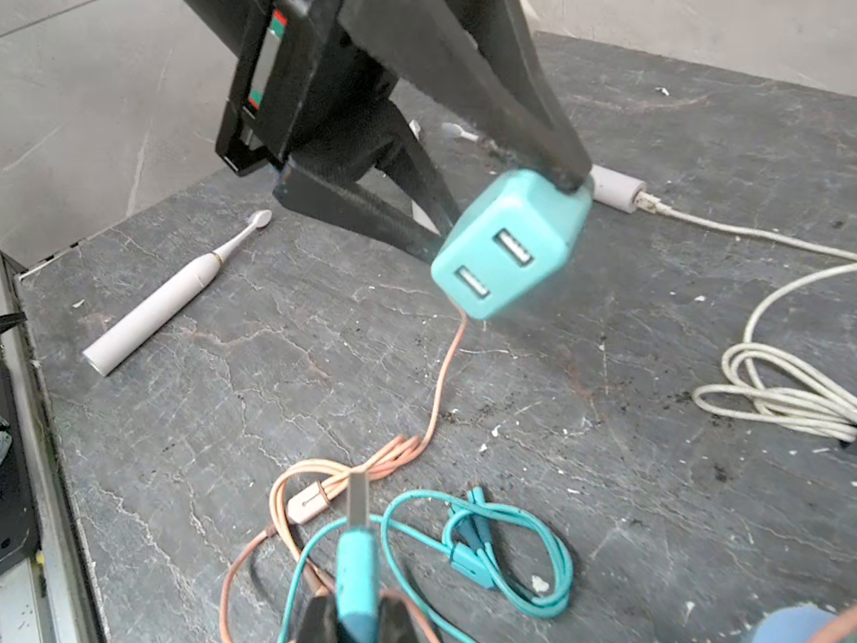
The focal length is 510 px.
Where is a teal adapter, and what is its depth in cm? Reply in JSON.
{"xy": [512, 238], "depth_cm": 14.7}
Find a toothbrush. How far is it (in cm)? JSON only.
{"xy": [192, 279], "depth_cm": 44.9}
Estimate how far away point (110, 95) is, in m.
0.586
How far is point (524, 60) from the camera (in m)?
0.151
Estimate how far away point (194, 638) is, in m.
0.269
